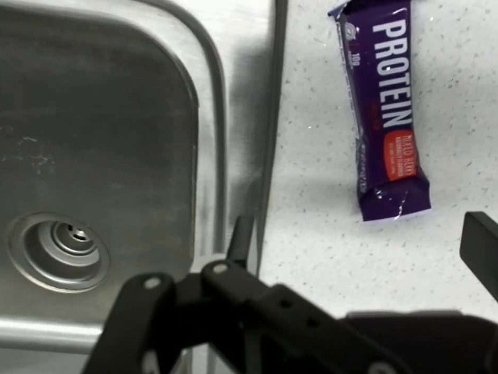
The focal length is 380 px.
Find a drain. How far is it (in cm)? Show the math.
Pixel: (58, 251)
Edges: (7, 240), (108, 265)
Span in pixels = sqrt((108 - 7)**2 + (265 - 240)**2) = 104 px
Real span ~ 11.6 cm
Distance = focal length * real span / span in pixels = 380 * 11.6 / 104 = 42.4 cm
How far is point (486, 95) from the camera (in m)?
0.233
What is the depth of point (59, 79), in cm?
35.1
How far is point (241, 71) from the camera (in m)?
0.224
